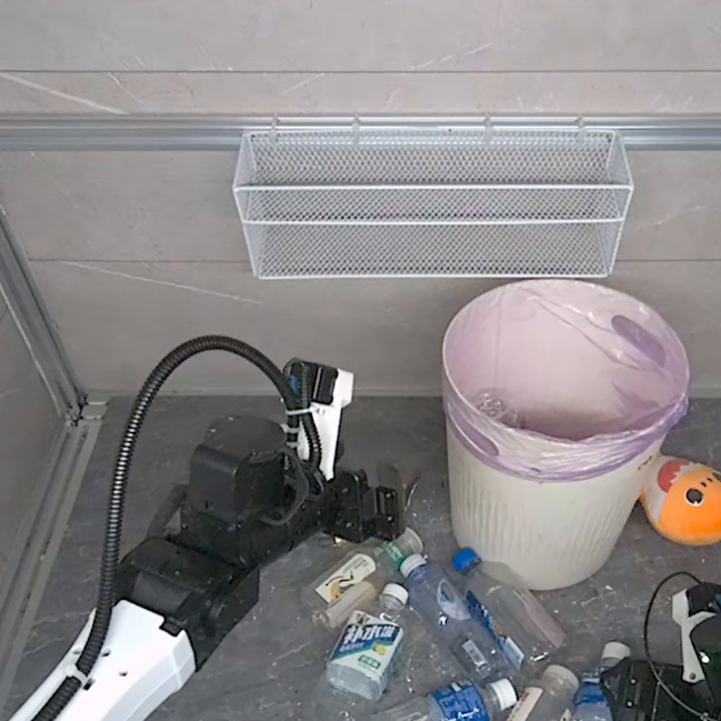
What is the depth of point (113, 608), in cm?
50.9
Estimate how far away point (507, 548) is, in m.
0.95
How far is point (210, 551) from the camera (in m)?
0.57
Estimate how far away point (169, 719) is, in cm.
91.6
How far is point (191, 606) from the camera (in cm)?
52.3
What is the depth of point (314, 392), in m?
0.63
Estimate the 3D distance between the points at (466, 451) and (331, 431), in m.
0.24
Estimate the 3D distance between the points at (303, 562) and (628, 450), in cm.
45.8
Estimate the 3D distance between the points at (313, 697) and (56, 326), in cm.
66.9
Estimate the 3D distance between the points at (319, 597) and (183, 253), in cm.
49.5
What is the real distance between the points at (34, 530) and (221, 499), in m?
0.72
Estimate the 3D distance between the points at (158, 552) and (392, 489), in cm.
19.2
